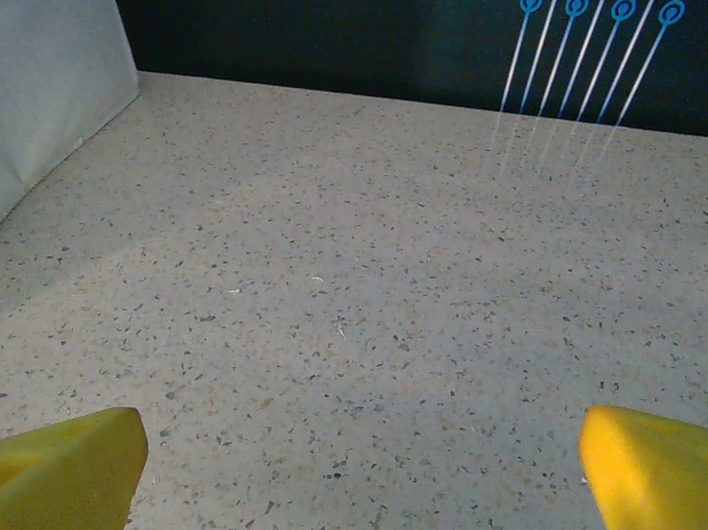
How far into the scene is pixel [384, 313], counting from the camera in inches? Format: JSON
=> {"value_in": 9.0}
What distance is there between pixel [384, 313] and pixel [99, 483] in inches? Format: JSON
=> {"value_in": 6.4}
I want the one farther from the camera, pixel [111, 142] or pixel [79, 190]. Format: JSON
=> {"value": "pixel [111, 142]"}
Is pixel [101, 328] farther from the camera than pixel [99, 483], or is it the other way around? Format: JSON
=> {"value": "pixel [101, 328]"}
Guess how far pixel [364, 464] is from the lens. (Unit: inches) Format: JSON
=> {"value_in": 6.8}
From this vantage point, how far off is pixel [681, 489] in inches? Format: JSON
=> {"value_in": 2.6}
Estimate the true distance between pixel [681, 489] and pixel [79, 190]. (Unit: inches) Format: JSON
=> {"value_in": 13.5}
